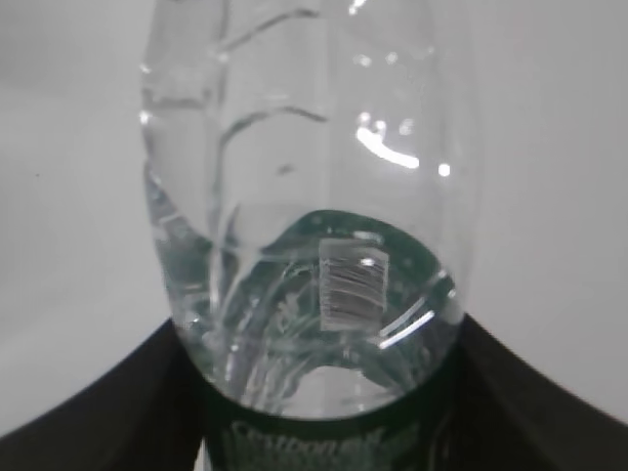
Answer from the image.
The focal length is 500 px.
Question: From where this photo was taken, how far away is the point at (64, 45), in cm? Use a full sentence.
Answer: The image puts the point at (64, 45) at a depth of 25.8 cm.

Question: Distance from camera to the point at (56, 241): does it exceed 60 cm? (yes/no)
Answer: no

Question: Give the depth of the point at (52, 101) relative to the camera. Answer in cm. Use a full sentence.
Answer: Measured from the camera, the point at (52, 101) is 25.7 cm away.

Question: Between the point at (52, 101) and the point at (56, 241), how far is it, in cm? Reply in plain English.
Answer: Straight-line distance, the point at (56, 241) to the point at (52, 101): 7.4 cm.

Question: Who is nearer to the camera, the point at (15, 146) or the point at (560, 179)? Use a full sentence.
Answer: From the camera's viewpoint, the closer of the point at (15, 146) and the point at (560, 179) is the point at (15, 146).

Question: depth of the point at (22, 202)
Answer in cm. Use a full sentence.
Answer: The distance from the camera to the point at (22, 202) is 24.6 cm.

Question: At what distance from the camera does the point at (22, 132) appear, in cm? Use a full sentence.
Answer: The image puts the point at (22, 132) at a depth of 24.0 cm.

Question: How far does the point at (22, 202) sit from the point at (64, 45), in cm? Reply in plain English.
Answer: Straight-line distance, the point at (64, 45) to the point at (22, 202): 8.4 cm.

